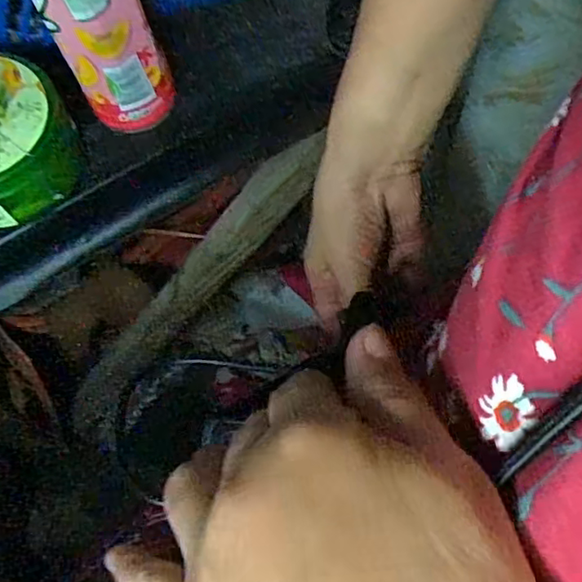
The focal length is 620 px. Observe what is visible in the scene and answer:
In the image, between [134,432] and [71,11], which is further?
[134,432]

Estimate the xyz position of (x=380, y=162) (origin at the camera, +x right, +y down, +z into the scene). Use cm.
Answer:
(4.9, -6.9, 34.2)

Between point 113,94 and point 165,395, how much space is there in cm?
64.9

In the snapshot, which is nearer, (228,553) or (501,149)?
(228,553)

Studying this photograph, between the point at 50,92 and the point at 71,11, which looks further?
the point at 50,92

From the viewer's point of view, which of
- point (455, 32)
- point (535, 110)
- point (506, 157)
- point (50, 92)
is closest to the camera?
point (455, 32)

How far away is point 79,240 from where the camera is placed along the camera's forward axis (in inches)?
18.53

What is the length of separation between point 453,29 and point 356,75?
0.052 m

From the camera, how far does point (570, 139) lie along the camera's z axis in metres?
0.157

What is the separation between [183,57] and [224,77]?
35 mm

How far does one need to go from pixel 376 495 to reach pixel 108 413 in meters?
0.917

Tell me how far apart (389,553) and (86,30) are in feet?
1.201

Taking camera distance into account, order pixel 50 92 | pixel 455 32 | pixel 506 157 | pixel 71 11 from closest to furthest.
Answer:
pixel 455 32 → pixel 71 11 → pixel 50 92 → pixel 506 157

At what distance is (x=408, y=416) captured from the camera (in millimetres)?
153

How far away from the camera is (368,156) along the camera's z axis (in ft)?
1.114

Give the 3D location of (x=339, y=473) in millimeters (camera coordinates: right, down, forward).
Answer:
(11, 40, 134)

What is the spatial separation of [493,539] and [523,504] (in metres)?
0.017

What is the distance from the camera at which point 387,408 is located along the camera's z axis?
0.157 meters

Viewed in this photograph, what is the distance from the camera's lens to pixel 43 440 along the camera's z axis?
3.135 ft

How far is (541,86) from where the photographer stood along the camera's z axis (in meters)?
0.469

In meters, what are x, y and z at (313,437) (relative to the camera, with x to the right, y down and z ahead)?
(0.005, 0.034, 0.144)

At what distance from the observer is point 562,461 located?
130 millimetres

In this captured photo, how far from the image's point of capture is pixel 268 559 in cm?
12.9
